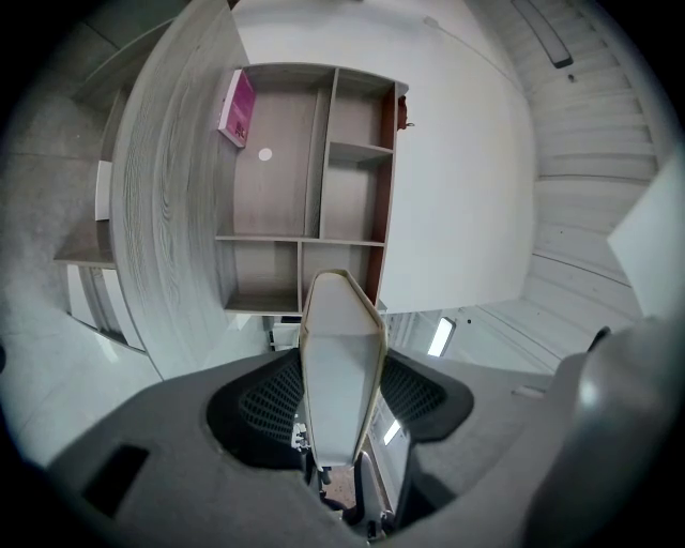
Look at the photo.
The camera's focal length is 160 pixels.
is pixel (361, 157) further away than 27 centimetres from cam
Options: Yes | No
Yes
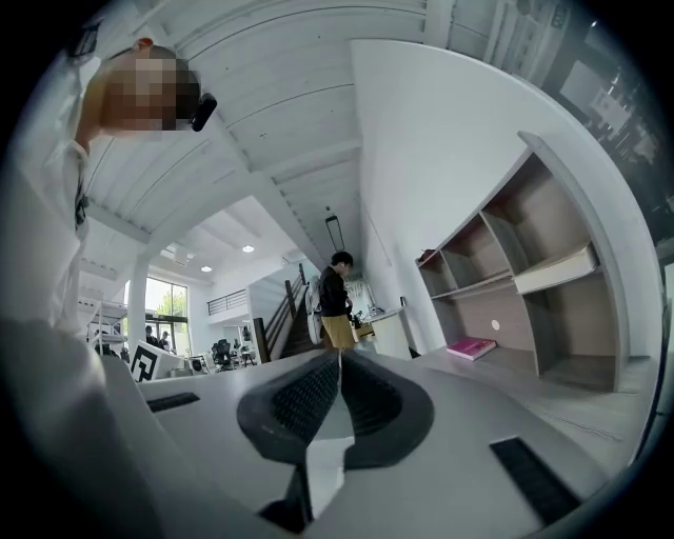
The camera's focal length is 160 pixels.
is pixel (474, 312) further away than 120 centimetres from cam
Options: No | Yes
No
